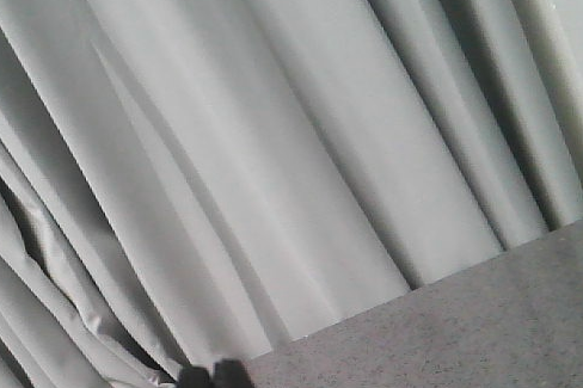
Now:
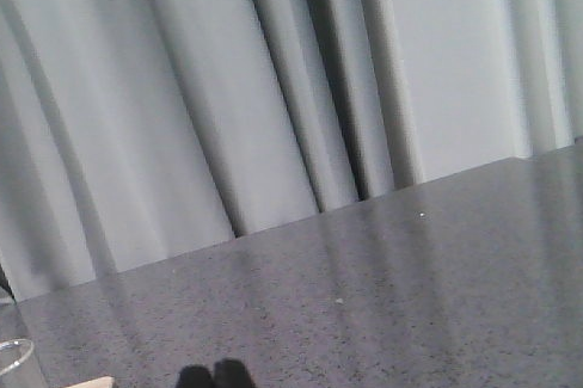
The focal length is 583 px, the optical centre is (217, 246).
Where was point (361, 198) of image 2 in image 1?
[551, 228]
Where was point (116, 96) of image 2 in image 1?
[264, 172]
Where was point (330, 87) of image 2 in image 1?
[493, 113]
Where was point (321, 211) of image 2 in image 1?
[506, 249]
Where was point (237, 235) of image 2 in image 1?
[412, 288]
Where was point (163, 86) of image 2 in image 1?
[309, 152]
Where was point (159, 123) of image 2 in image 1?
[312, 190]
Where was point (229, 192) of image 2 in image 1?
[396, 243]
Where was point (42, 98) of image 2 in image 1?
[192, 185]
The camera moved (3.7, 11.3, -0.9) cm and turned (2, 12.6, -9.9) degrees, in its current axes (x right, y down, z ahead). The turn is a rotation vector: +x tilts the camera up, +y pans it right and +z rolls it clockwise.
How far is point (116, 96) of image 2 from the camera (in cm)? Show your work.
Match in image 1: (264, 172)
Lens distortion: small
With the camera's turn undone = (264, 172) rotated by (-2, -12.6, 9.9) degrees = (146, 190)
Parallax in y = 190 - 96 = 94 px
Pixels from centre = 190 - 246 = -56 px
Depth = (focal length * move down - pixels from centre * move ahead) / parallax = (583 * 11.3 - (-56) * (-0.9)) / 94 = (6587.9 - 50.4) / 94 = 6537.5 / 94 = 69.5 cm
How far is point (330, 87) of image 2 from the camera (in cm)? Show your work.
Match in image 1: (493, 113)
Lens distortion: small
With the camera's turn undone = (493, 113) rotated by (-2, -12.6, 9.9) degrees = (363, 178)
Parallax in y = 178 - 87 = 91 px
Pixels from centre = 178 - 246 = -68 px
Depth = (focal length * move down - pixels from centre * move ahead) / parallax = (583 * 11.3 - (-68) * (-0.9)) / 91 = (6587.9 - 61.2) / 91 = 6526.7 / 91 = 71.7 cm
